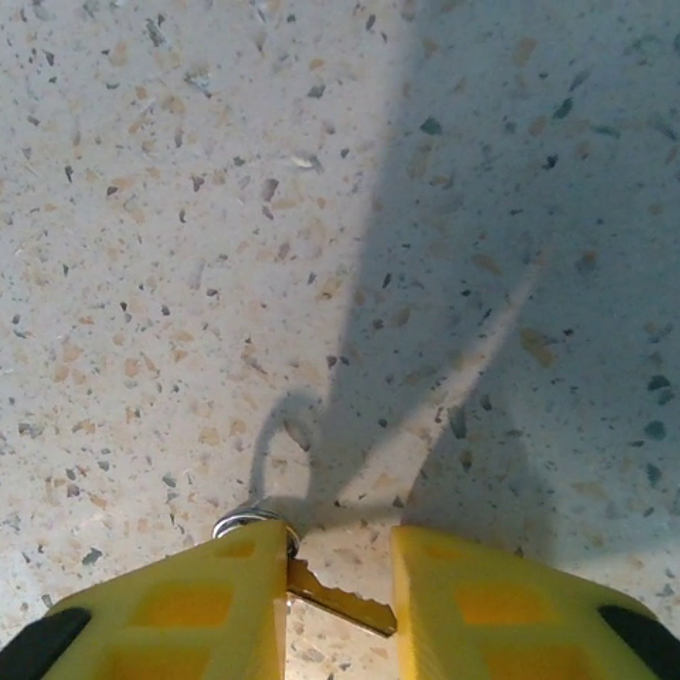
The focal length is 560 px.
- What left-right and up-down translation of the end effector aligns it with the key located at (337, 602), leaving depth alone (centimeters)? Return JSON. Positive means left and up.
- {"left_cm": 0.0, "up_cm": -1.1}
